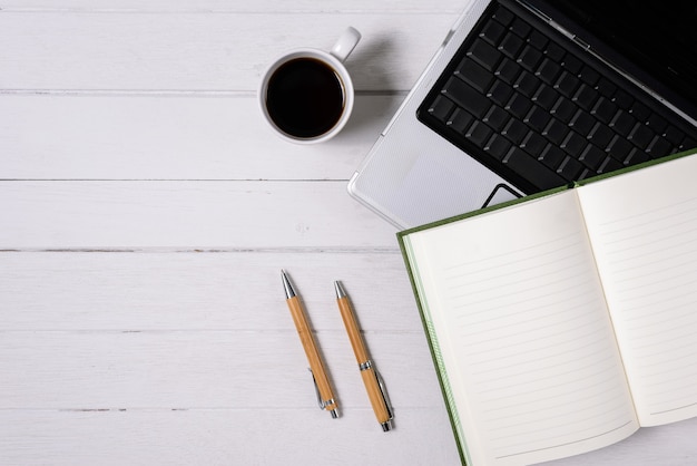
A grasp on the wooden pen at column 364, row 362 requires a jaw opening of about 1.1 cm.
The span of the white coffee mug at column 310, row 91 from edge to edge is 8.0 cm.
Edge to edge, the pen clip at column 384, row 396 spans 0.6 cm.
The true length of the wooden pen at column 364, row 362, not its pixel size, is 13.8 cm.
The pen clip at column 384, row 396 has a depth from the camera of 83.7 cm.
